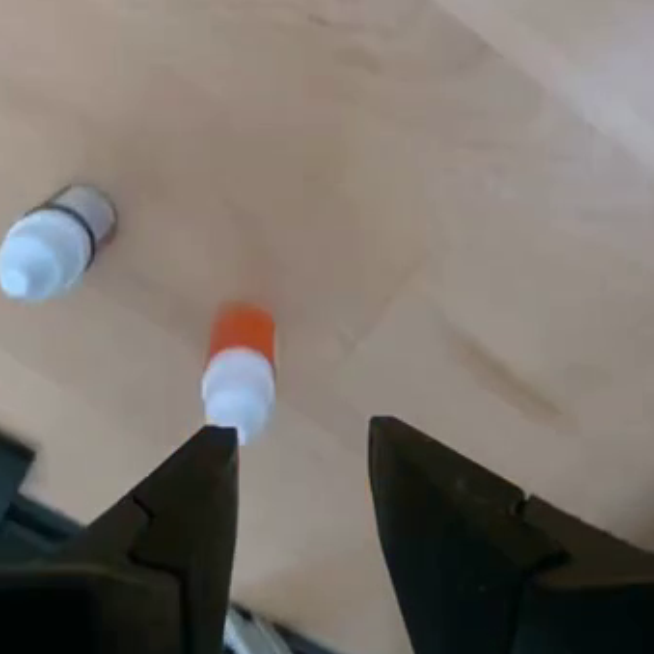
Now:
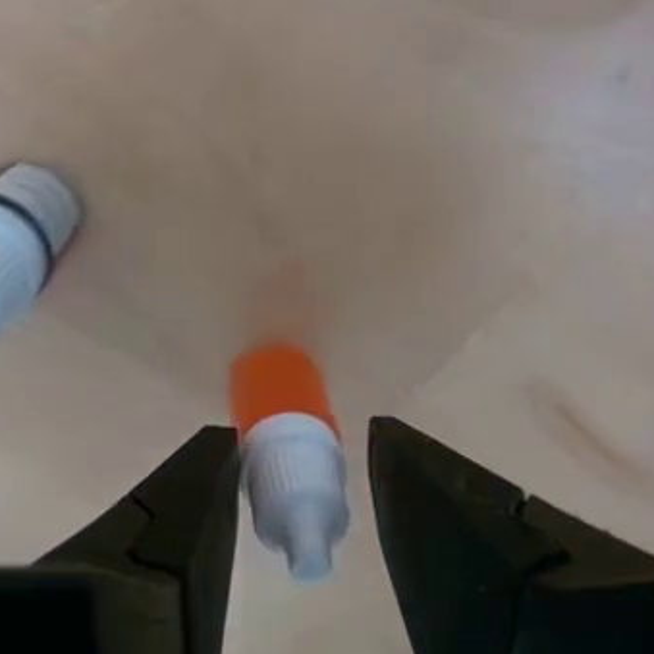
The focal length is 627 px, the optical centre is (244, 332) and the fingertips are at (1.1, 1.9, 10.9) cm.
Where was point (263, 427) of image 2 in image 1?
[222, 358]
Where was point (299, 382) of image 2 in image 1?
[262, 328]
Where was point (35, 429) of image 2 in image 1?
[88, 373]
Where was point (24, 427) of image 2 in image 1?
[81, 371]
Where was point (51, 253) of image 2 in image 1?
[94, 244]
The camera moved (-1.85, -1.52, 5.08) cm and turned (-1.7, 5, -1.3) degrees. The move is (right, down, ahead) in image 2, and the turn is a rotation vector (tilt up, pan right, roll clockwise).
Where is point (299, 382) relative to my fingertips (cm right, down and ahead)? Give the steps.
Same point in image 1: (262, 328)
Lens distortion: small
Without the rotation = (262, 328) rotated by (1.7, -5, 1.3) degrees = (208, 309)
Parallax in x = 208 - 299 = -91 px
Pixels from centre = 208 - 244 = -36 px
Depth = (focal length · move right - pixels from centre · move ahead) / parallax = (627 · (-1.85) - (-36) · 5.08) / (-91) = (-1159.95 - (-182.88)) / (-91) = -977.07 / (-91) = 10.7 cm
Right of the camera = (x - centre x) · depth / focal length = (299 - 244) · 10.7 / 627 = 0.9 cm
Down from the camera = (y - centre y) · depth / focal length = (382 - 332) · 10.7 / 627 = 0.9 cm
Offset = (right, down, depth) - fingertips = (0.9, 0.9, 10.7) - (1.1, 1.9, 10.9) = (-0.2, -1.0, -0.2) cm
Between the fingers? maybe
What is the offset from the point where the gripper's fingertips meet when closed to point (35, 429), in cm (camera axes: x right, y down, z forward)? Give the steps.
Same point in image 1: (88, 373)
Lens distortion: small
Without the rotation = (88, 373) rotated by (1.7, -5, 1.3) degrees = (28, 351)
Parallax in y = 351 - 429 = -78 px
Pixels from centre = 351 - 332 = 19 px
Depth = (focal length · move down - pixels from centre · move ahead) / parallax = (627 · (-1.52) - 19 · 5.08) / (-78) = (-953.04 - 96.52) / (-78) = -1049.56 / (-78) = 13.5 cm
Right of the camera = (x - centre x) · depth / focal length = (35 - 244) · 13.5 / 627 = -4.5 cm
Down from the camera = (y - centre y) · depth / focal length = (429 - 332) · 13.5 / 627 = 2.1 cm
Offset = (right, down, depth) - fingertips = (-4.5, 2.1, 13.5) - (1.1, 1.9, 10.9) = (-5.6, 0.2, 2.6) cm
Between the fingers? no
